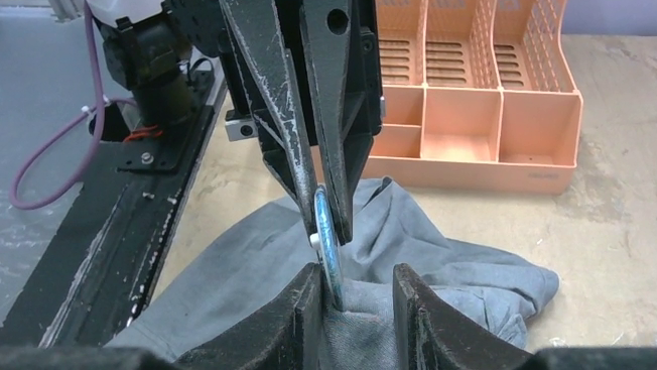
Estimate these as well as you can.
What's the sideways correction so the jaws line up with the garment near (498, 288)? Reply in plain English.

Estimate: 11.8 cm right.

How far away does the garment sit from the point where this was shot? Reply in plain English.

It's roughly 37.6 cm from the lens.

